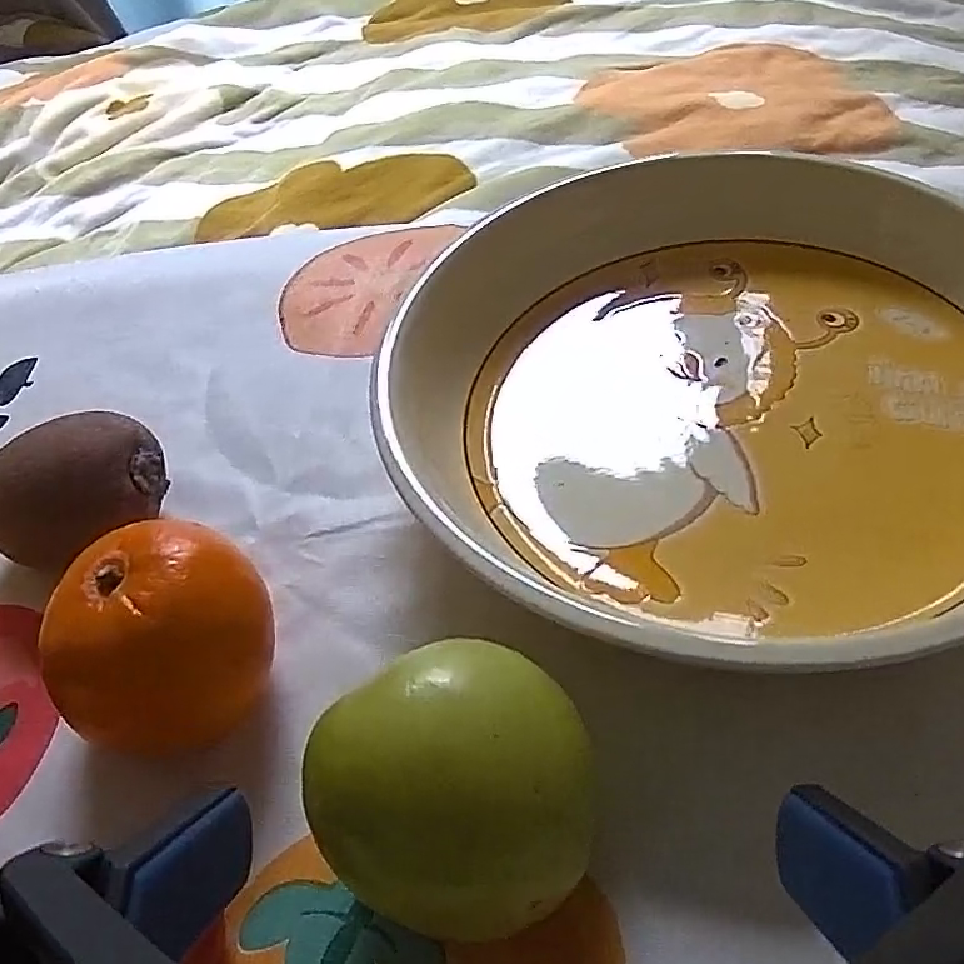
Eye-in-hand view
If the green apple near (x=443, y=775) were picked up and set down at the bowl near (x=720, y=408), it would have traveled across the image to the right.
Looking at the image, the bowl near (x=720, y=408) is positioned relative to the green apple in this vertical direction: up.
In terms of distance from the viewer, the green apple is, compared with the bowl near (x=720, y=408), closer.
